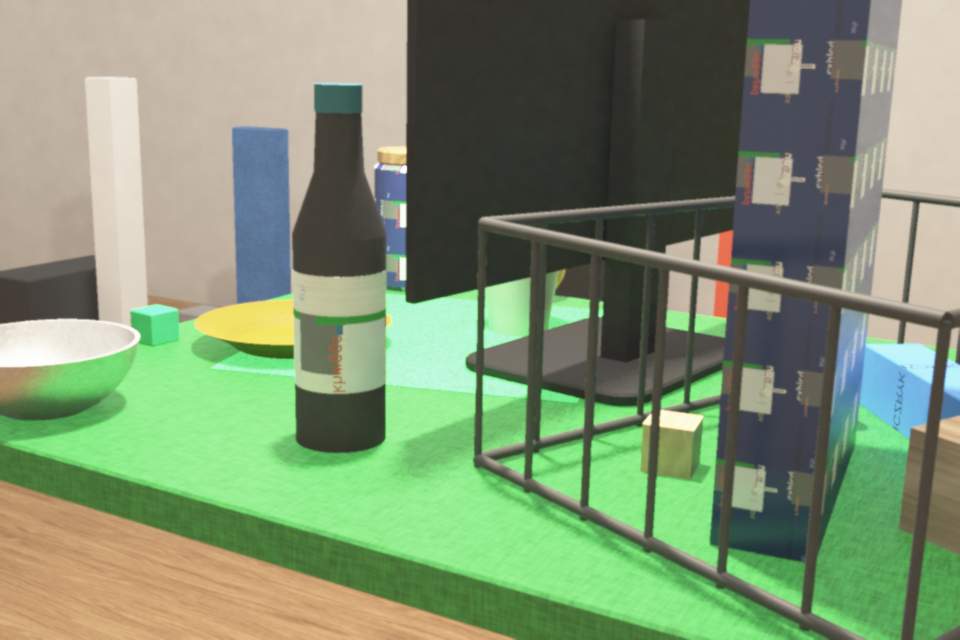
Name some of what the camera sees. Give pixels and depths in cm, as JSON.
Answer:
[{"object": "block", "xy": [155, 324], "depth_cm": 94.6}, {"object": "bottle", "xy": [339, 288], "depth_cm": 67.7}]

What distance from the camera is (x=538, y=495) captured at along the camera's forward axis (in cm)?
63.4

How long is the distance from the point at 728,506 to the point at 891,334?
292.9 cm

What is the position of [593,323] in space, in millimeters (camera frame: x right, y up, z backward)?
(60, -2, -580)

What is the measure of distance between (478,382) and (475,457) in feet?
0.159

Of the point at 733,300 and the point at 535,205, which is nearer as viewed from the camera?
the point at 733,300

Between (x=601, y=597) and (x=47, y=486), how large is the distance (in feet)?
1.236

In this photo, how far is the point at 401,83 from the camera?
12.670 feet

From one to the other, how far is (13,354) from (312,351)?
270mm

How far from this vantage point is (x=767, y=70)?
1.701 ft

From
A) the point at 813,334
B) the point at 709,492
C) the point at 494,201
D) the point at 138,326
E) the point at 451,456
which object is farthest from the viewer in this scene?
the point at 138,326

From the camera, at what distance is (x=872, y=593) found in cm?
52.9

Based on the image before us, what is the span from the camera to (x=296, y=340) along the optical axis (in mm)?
700

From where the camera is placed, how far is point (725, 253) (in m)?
2.225

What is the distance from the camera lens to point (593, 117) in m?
0.843

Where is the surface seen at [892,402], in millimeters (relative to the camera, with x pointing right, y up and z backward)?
(292, -58, -775)

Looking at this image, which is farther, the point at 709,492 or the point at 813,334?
the point at 709,492

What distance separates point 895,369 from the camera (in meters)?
0.771
